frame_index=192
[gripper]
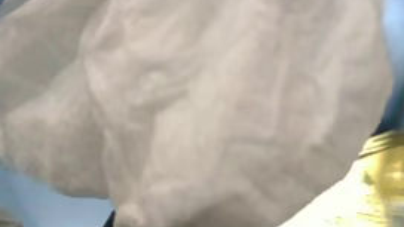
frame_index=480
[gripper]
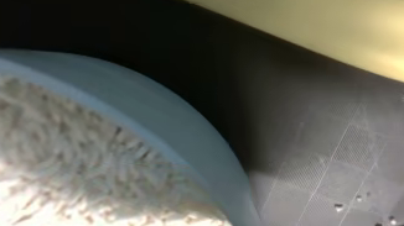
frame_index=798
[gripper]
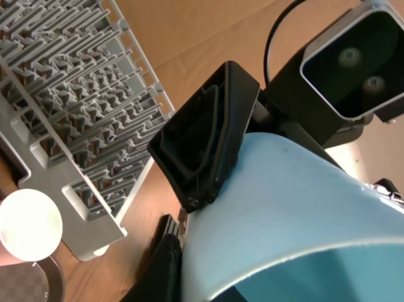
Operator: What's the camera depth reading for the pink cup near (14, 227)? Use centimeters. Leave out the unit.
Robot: 25.5
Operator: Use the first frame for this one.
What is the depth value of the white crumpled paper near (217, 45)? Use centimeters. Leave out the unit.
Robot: 6.0
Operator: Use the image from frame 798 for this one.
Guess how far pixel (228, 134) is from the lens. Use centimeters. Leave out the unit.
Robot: 10.3
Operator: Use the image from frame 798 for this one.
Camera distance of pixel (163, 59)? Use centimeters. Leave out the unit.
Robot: 87.6
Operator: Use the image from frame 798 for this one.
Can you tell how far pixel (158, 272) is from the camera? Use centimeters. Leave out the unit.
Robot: 6.5
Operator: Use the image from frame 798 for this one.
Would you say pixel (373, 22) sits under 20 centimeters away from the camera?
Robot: Yes
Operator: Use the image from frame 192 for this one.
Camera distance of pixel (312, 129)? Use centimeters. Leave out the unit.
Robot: 5.8
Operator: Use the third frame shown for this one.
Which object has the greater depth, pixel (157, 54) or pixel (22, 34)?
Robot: pixel (157, 54)
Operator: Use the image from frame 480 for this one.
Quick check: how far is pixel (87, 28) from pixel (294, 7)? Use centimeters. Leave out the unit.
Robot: 5.2
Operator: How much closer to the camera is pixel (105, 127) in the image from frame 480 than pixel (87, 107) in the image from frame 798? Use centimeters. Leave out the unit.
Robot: 44.7
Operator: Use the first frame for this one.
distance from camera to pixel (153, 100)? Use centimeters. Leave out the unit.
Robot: 6.1
